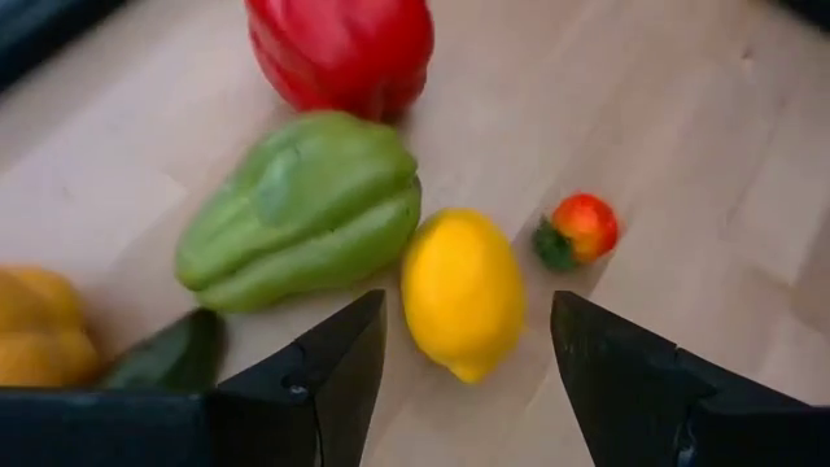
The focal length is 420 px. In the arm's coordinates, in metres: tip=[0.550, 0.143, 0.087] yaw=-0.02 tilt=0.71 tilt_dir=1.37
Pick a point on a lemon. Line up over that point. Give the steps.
Lemon: pixel (462, 286)
Going straight down, the gripper lands at: (425, 335)
Offset right in the picture ≈ 0.012 m
Offset up in the picture ≈ 0.017 m
Picture right, in the arm's axes = (cos(yaw), sin(yaw)) = (cos(-0.02), sin(-0.02)) = (1.000, -0.020)
Picture up, in the arm's axes = (-sin(yaw), cos(yaw)) = (0.020, 1.000)
Move = offset right * picture right + offset up * picture up = 0.012 * (1.000, -0.020) + 0.017 * (0.020, 1.000) = (0.012, 0.017) m
Goal = tip + move = (0.550, 0.143) + (0.012, 0.017) = (0.562, 0.160) m
Length of the move = sqrt(0.012^2 + 0.017^2) = 0.021 m
Lined up to begin with (within 0.02 m)? 0.021 >= 0.02, so no
